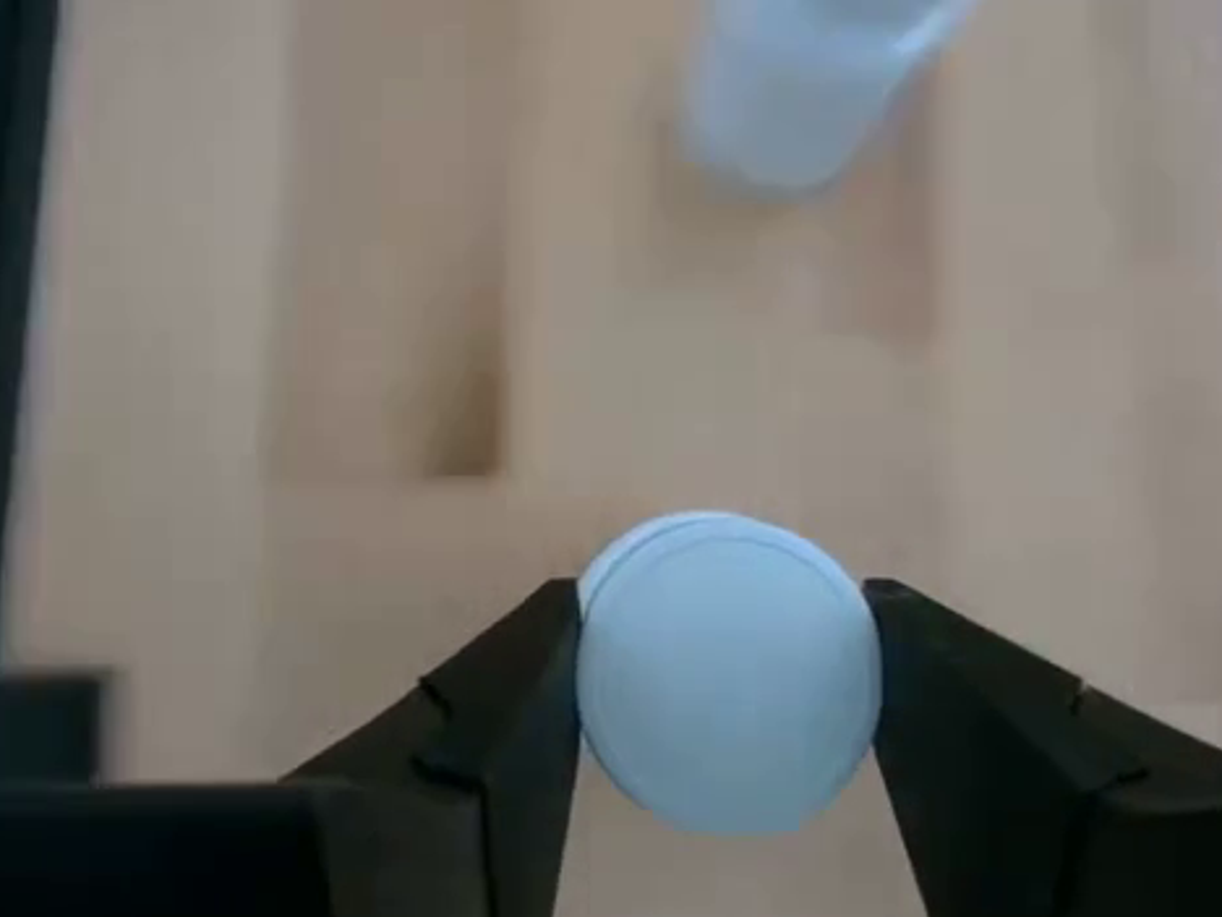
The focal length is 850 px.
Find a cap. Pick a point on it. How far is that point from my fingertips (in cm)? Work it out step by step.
Where the fingertips would meet: pixel (718, 613), depth ~ 10.9 cm
Cap: pixel (583, 680), depth ~ 9.1 cm
Forward = object depth - fingertip depth = 9.1 - 10.9 = -1.8 cm
Right of the fingertips ~ -1.6 cm
Down from the fingertips ~ 0.4 cm
Total distance = sqrt(forward**2 + right**2 + down**2) = sqrt((-1.8)**2 + (-1.6)**2 + 0.4**2) = 2.4 cm
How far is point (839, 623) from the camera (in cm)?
9.2
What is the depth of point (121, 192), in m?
0.174
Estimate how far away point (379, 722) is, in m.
0.067
